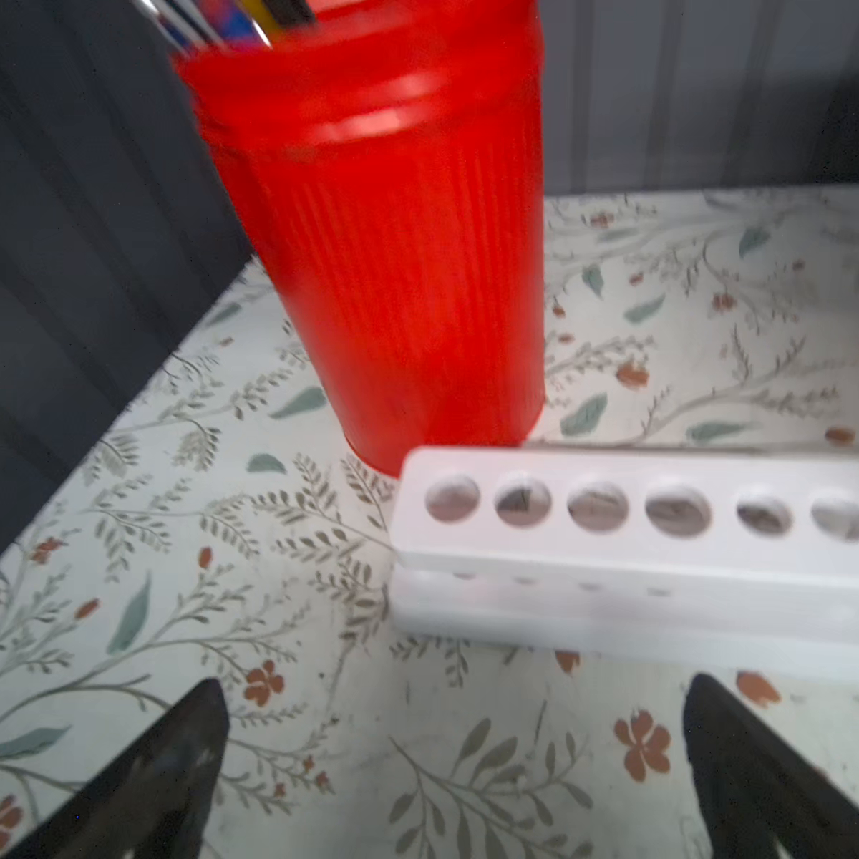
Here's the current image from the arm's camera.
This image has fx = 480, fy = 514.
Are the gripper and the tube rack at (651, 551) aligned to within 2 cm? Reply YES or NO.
NO
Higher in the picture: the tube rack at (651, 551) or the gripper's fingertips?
the tube rack at (651, 551)
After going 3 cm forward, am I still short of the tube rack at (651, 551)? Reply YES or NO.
YES
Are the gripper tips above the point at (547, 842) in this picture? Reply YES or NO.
YES
